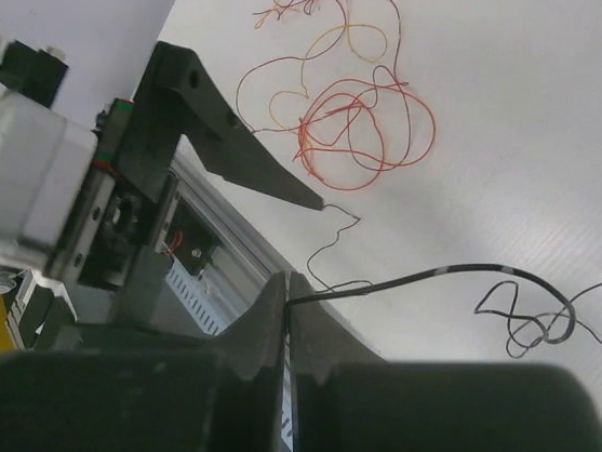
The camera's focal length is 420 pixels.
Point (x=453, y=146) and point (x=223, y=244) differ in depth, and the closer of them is point (x=453, y=146).
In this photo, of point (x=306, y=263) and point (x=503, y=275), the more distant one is point (x=306, y=263).
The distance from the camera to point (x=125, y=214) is 7.1 in.
